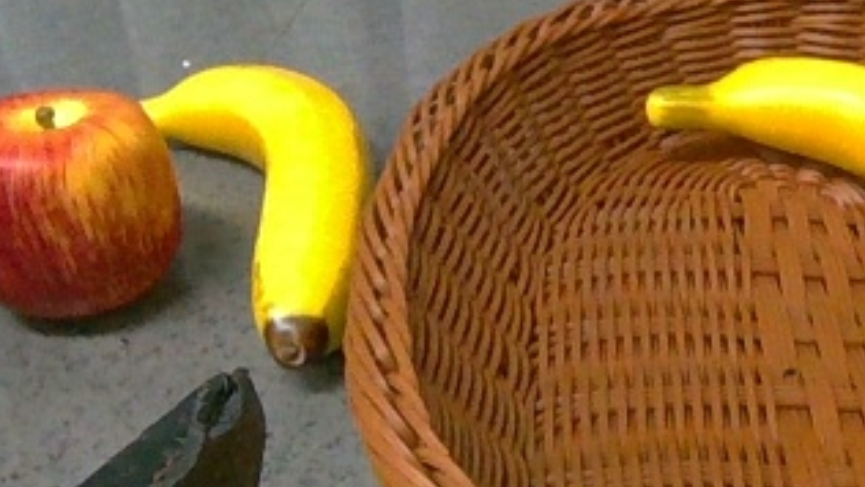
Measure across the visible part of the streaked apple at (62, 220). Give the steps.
Real size ≈ 7.4 cm
Edges: (41, 90), (79, 317)
Apparent size = sqrt((79 - 41)^2 + (317 - 90)^2) = 230 px
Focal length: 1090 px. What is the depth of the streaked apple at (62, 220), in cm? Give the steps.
Distance = focal length * real size / apparent size = 1090 * 7.4 / 230 = 35.1 cm
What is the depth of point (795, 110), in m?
0.395
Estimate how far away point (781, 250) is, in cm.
37.0
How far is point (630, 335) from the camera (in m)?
0.333
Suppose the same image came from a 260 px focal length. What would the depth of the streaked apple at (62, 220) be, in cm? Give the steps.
Distance = focal length * real size / apparent size = 260 * 7.4 / 230 = 8.4 cm
